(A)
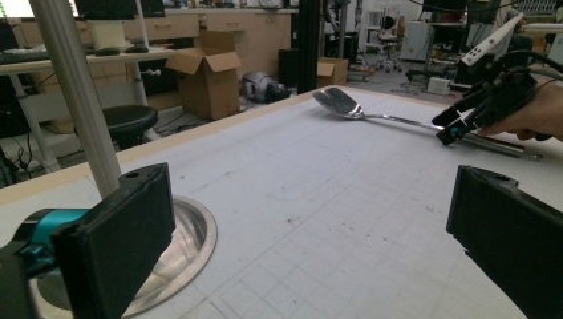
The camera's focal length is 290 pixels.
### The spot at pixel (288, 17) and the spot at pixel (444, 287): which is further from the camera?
the spot at pixel (288, 17)

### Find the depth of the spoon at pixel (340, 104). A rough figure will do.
2 ft

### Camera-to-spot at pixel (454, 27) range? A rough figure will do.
12 ft

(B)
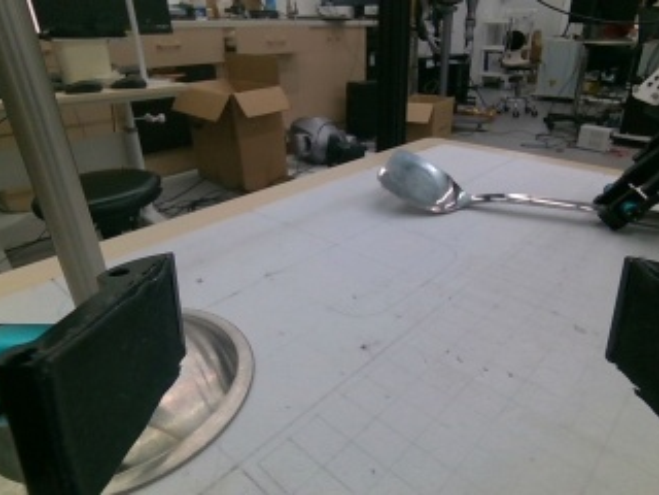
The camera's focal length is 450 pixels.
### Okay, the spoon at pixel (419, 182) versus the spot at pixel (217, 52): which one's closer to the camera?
the spoon at pixel (419, 182)

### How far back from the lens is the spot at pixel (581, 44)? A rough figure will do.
13 ft

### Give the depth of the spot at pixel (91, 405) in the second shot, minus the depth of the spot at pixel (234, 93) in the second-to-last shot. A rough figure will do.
-8 ft

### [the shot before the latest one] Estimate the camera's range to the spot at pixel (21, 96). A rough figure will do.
5 ft

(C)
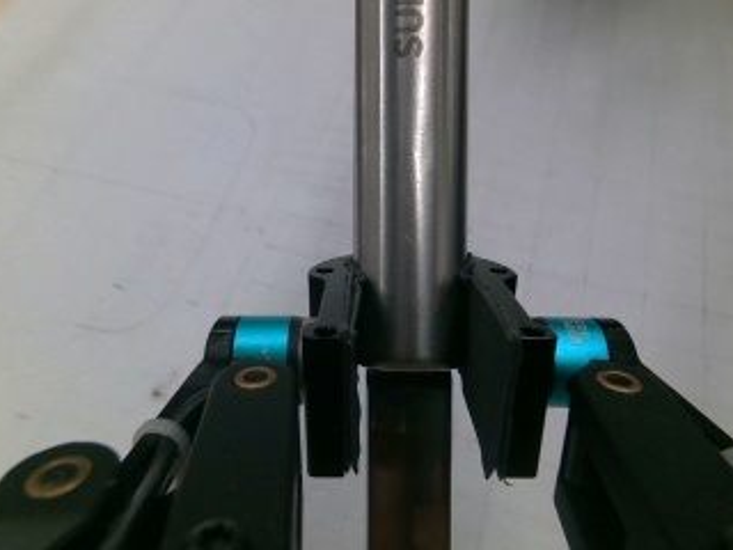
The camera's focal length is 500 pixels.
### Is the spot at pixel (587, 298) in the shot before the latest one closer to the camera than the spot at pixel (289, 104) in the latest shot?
no

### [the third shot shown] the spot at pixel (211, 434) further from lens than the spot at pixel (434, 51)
no

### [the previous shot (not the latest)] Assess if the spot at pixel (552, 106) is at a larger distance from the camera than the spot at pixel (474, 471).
yes

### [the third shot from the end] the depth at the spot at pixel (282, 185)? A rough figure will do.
1 ft

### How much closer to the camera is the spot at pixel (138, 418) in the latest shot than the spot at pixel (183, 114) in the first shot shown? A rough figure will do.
8 ft

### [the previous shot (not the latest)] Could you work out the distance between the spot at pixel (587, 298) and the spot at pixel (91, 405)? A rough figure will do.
1 ft

